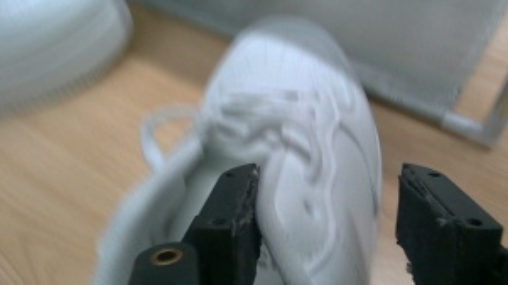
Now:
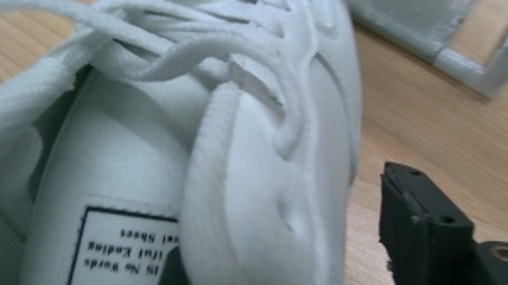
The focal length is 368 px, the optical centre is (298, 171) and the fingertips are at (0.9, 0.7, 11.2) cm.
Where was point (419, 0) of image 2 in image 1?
[424, 78]
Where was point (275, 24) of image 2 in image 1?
[310, 108]
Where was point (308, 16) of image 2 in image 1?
[332, 100]
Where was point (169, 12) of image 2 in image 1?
[245, 107]
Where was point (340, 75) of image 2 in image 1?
[358, 137]
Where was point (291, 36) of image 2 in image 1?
[320, 114]
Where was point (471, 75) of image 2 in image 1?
[472, 130]
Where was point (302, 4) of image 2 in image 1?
[328, 92]
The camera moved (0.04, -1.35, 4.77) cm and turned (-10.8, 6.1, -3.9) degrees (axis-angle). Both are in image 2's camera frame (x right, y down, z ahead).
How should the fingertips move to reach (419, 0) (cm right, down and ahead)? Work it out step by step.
In image 1: (424, 78)
Lens distortion: small
With the camera's turn undone = (424, 78) rotated by (10.8, -6.1, 3.9) degrees = (397, 12)
Disparity in x = 397 - 419 = -22 px
Pixels from centre = 397 - 298 = 99 px
Depth = (focal length * move right - pixels from centre * move ahead) / disparity = (368 * 0.04 - 99 * 4.77) / (-22) = (14.72 - 472.23) / (-22) = -457.51 / (-22) = 20.8 cm
Right of the camera = (x - centre x) * depth / focal length = (419 - 298) * 20.8 / 368 = 6.8 cm
Down from the camera = (y - centre y) * depth / focal length = (0 - 171) * 20.8 / 368 = -9.7 cm
From the fingertips = (right, down, depth) - fingertips = (6.8, -9.7, 20.8) - (0.9, 0.7, 11.2) = (5.9, -10.4, 9.6) cm
Is that point where the fingertips would close? no
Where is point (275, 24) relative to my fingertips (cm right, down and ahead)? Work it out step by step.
In image 1: (310, 108)
Lens distortion: small
With the camera's turn undone = (310, 108) rotated by (10.8, -6.1, 3.9) degrees = (277, 33)
Disparity in y = 33 - 24 = 9 px, too small to triangulate
Depth by eye: about 10.8 cm
Right of the camera = (x - centre x) * depth / focal length = (275 - 298) * 10.8 / 368 = -0.7 cm
Down from the camera = (y - centre y) * depth / focal length = (24 - 171) * 10.8 / 368 = -4.3 cm
From the fingertips = (right, down, depth) - fingertips = (-0.7, -4.3, 10.8) - (0.9, 0.7, 11.2) = (-1.6, -5.0, -0.4) cm
Is that point where the fingertips would close? no
